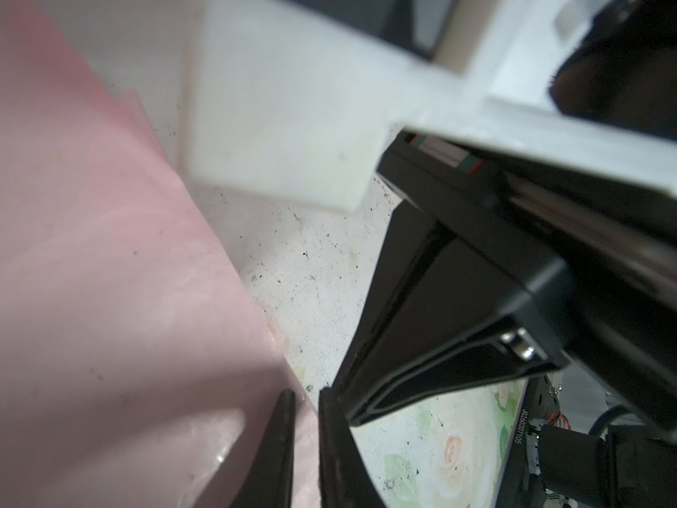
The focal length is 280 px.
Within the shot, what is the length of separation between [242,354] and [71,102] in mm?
79

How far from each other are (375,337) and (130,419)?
0.073m

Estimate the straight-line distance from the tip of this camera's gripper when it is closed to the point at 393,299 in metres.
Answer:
0.045

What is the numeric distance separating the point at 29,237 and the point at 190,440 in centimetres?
6.2

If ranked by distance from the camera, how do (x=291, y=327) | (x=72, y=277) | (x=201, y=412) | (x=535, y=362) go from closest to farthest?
(x=72, y=277)
(x=201, y=412)
(x=535, y=362)
(x=291, y=327)

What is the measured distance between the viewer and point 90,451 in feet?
0.204

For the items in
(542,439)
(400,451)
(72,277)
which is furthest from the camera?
(542,439)

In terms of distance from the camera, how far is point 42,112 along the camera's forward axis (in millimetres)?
59

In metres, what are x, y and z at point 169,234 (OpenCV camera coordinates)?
(-0.048, -0.005, 0.076)

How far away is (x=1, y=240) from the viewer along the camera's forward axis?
0.173 feet

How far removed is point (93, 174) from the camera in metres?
0.064

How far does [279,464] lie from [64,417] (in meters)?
0.049

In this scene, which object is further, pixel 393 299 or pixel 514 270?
pixel 393 299

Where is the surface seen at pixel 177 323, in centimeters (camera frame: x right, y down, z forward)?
(-4.6, 1.8, 7.7)

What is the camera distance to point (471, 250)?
0.076 m

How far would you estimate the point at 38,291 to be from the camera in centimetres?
5.6

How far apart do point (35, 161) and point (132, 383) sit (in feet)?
0.179

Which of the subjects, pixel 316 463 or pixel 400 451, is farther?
pixel 400 451

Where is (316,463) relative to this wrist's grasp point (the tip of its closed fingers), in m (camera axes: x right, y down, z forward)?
(0.003, 0.021, 0.007)

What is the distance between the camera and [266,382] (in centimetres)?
9.4

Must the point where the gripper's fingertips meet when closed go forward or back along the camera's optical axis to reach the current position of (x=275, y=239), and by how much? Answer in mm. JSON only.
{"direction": "forward", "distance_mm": 99}

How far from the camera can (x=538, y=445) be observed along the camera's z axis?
13.98 inches

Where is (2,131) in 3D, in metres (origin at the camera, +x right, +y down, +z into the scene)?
(-0.074, -0.025, 0.055)

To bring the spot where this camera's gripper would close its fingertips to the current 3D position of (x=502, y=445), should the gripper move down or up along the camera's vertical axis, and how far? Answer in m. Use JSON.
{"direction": "down", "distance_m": 0.150}

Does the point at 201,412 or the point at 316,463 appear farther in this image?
the point at 316,463

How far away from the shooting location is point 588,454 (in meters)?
0.321
